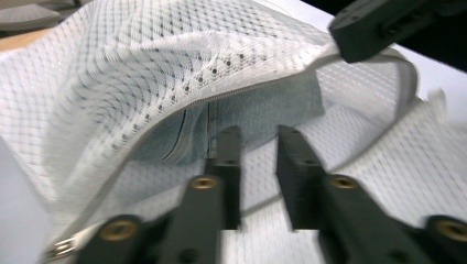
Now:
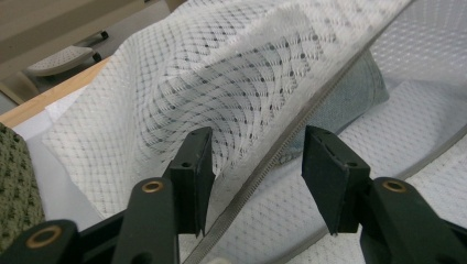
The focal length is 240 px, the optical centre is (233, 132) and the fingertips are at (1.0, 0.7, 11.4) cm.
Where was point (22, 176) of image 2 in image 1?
out of view
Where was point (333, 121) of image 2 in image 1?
[272, 124]
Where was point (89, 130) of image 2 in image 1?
[28, 84]
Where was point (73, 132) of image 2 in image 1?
[8, 82]
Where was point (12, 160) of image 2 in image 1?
out of view
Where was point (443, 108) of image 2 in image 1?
[364, 129]
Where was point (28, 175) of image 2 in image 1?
out of view
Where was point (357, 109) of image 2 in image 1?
[295, 117]
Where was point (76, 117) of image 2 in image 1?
[16, 68]
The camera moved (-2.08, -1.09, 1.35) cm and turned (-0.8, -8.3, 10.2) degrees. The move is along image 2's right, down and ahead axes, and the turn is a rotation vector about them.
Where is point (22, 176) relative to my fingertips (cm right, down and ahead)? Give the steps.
Same point in image 1: out of view, so can't triangulate
Estimated depth ~ 22.7 cm
Right of the camera ~ -20.2 cm
Down from the camera ~ 4.2 cm
From the fingertips = (right, down, depth) - fingertips = (-20.2, 4.2, 22.7) - (1.0, 0.7, 11.4) = (-21.2, 3.5, 11.3) cm
Would closing now pinch that exact spot? no
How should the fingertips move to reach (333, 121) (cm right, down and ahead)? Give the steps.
Same point in image 1: (272, 124)
Lens distortion: small
With the camera's turn undone = (272, 124) rotated by (0.8, 8.3, -10.2) degrees = (306, 110)
Shift in x = 306 - 333 = -27 px
Pixels from centre = 306 - 233 = 73 px
Depth = (focal length * move right - pixels from centre * move ahead) / shift = (240 * (-2.08) - 73 * 1.35) / (-27) = (-499.2 - 98.55) / (-27) = -597.75 / (-27) = 22.1 cm
Right of the camera = (x - centre x) * depth / focal length = (333 - 233) * 22.1 / 240 = 9.2 cm
Down from the camera = (y - centre y) * depth / focal length = (121 - 132) * 22.1 / 240 = -1.0 cm
From the fingertips = (right, down, depth) - fingertips = (9.2, -1.0, 22.1) - (1.0, 0.7, 11.4) = (8.2, -1.7, 10.7) cm
Would closing now pinch that exact spot? no
